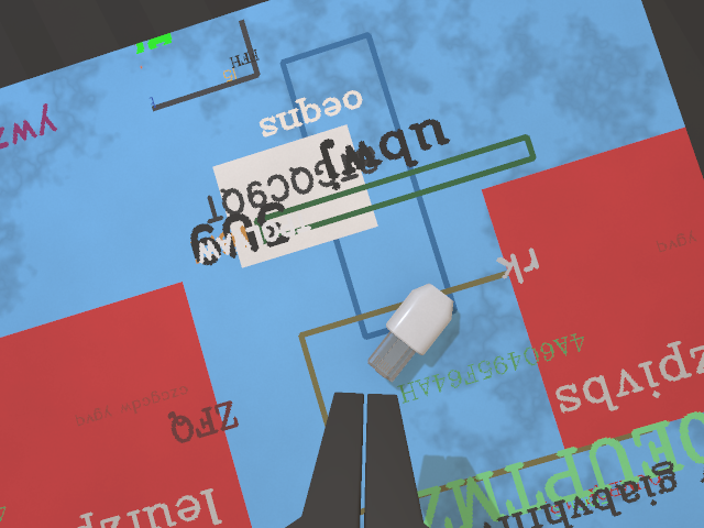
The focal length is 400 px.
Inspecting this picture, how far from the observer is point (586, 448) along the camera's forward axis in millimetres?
155

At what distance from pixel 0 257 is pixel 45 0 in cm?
11.2

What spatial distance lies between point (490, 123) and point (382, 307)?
0.283 feet

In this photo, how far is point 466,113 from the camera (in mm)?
162

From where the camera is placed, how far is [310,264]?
0.533ft

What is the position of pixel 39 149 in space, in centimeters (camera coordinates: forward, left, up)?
(16.9, 13.3, 4.9)

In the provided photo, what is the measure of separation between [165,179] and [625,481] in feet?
0.720

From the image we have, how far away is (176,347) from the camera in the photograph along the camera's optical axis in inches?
6.44

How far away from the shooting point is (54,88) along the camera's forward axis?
0.556 feet

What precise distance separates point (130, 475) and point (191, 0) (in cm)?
19.9

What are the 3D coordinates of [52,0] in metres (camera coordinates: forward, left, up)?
(0.171, 0.129, 0.113)

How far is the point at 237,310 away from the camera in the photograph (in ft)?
0.535

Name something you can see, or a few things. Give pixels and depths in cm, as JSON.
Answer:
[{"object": "plug", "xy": [411, 330], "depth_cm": 14.7}]

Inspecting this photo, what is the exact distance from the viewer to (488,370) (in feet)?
0.518

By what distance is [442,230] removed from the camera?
16.1cm
